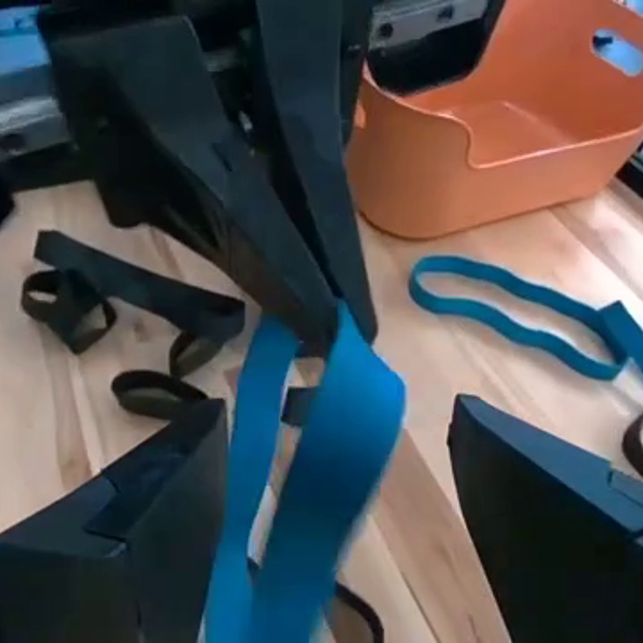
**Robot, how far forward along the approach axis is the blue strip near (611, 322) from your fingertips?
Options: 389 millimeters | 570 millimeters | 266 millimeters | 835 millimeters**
266 millimeters

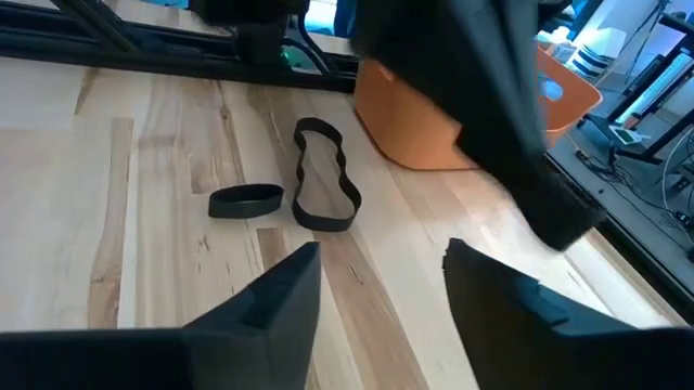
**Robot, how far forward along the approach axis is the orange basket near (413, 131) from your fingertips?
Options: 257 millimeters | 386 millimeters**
257 millimeters

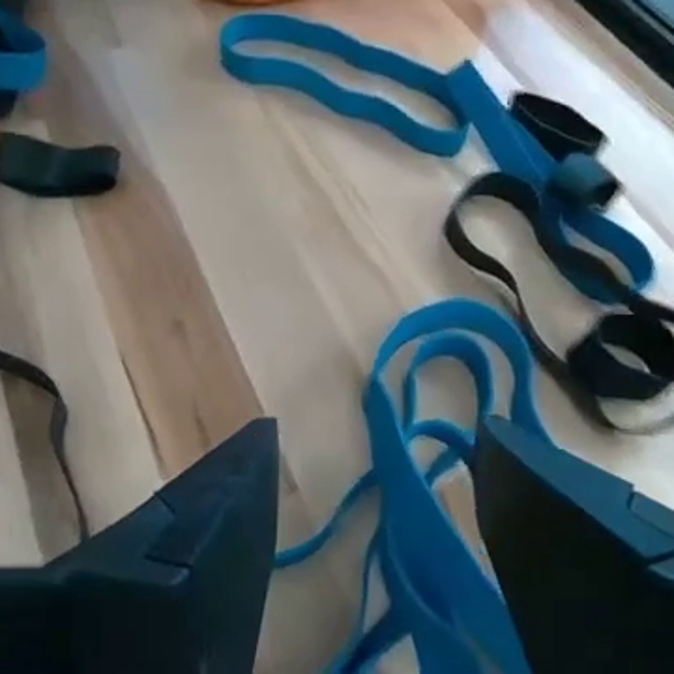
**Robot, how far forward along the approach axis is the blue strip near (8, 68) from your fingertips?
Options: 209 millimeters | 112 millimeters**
209 millimeters

